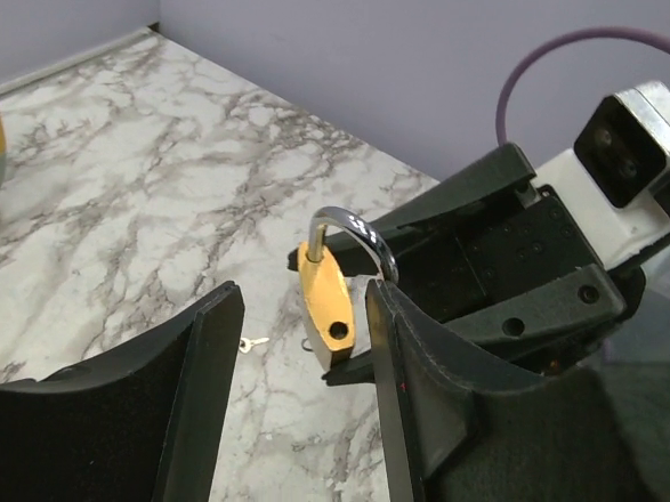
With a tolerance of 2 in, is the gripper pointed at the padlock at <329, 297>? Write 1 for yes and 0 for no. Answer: 1
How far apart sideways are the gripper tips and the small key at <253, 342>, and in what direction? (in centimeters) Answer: Close to 6.8 cm to the left.
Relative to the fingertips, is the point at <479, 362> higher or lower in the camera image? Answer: The point at <479, 362> is lower in the camera image.
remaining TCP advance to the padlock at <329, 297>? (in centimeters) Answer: Around 1.1 cm to go.
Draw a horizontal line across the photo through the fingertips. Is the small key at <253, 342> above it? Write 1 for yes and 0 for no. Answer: 0.
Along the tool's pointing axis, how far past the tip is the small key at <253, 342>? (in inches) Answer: 5.3 in in the pointing direction.
